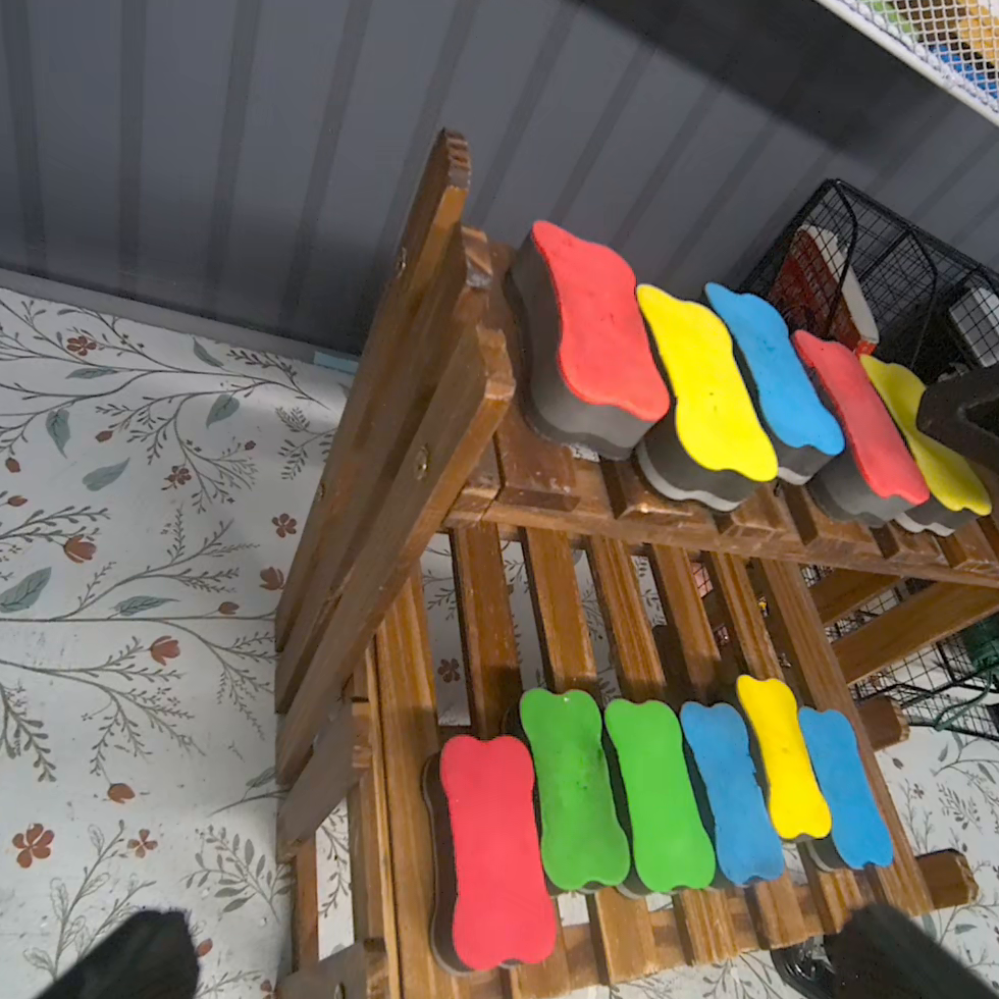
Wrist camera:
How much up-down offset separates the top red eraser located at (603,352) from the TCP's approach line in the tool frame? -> Up 5.1 centimeters
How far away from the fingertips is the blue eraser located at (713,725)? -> About 22.5 centimeters
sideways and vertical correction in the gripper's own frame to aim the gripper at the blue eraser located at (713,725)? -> Right 9.1 centimeters / down 10.9 centimeters
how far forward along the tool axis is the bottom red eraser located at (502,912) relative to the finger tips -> About 8.6 centimeters
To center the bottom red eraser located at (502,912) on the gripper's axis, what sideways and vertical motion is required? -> Left 0.1 centimeters / down 10.7 centimeters
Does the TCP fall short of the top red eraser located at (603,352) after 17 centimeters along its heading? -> No
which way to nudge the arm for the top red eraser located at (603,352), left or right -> Right
